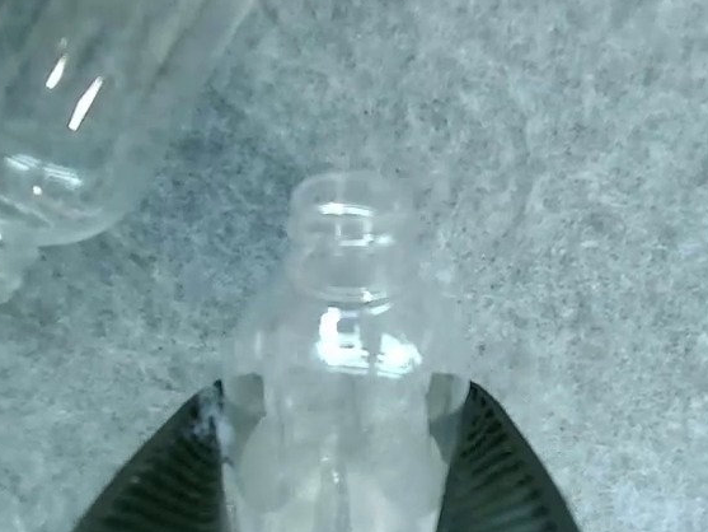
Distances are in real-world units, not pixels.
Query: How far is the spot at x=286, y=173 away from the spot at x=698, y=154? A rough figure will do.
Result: Approximately 11 cm.
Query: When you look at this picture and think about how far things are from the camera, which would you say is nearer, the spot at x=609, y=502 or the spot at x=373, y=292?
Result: The spot at x=373, y=292.
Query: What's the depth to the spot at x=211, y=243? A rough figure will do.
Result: Approximately 14 cm.
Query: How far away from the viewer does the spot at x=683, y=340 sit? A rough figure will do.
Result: Approximately 16 cm.
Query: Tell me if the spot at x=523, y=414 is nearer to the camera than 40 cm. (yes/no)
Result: Yes.
